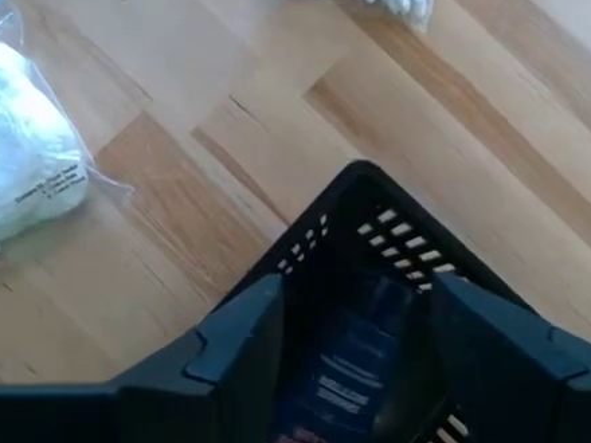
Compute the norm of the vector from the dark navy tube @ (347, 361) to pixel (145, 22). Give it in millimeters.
The Euclidean distance from the dark navy tube @ (347, 361) to pixel (145, 22) measures 170 millimeters.
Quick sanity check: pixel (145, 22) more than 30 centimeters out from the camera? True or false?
false
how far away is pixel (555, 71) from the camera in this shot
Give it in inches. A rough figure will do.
Seen from the camera, pixel (555, 71) lies at a depth of 8 inches.
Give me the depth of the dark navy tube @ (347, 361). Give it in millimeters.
Measured from the camera, the dark navy tube @ (347, 361) is 160 millimeters away.
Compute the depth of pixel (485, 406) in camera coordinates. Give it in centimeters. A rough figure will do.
Pixel (485, 406) sits 8 centimeters from the camera.
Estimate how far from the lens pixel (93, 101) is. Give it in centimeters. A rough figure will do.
From where the picture was taken, pixel (93, 101) is about 19 centimeters away.
